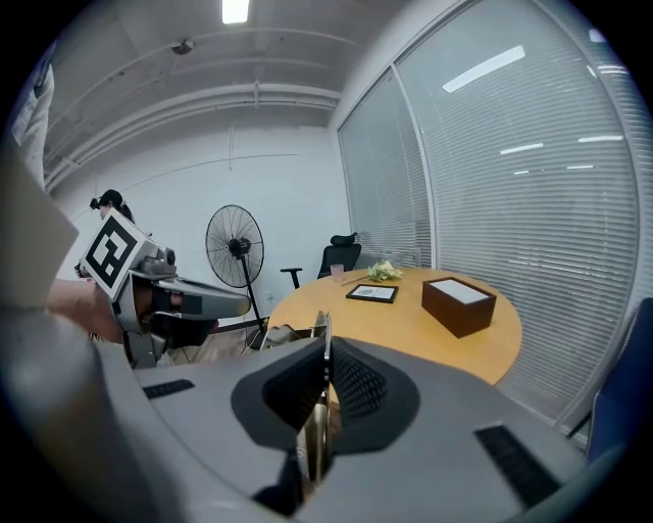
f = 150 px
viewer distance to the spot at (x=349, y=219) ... 1.80 m.
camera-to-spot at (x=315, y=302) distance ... 0.65 m.
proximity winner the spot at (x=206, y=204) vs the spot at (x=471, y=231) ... The spot at (x=471, y=231).
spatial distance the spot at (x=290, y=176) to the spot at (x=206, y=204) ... 1.04 m.
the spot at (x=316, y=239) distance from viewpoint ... 1.86 m.
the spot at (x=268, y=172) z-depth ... 1.62 m.
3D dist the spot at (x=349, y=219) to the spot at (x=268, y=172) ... 1.13 m.
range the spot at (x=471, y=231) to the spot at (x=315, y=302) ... 0.86 m.
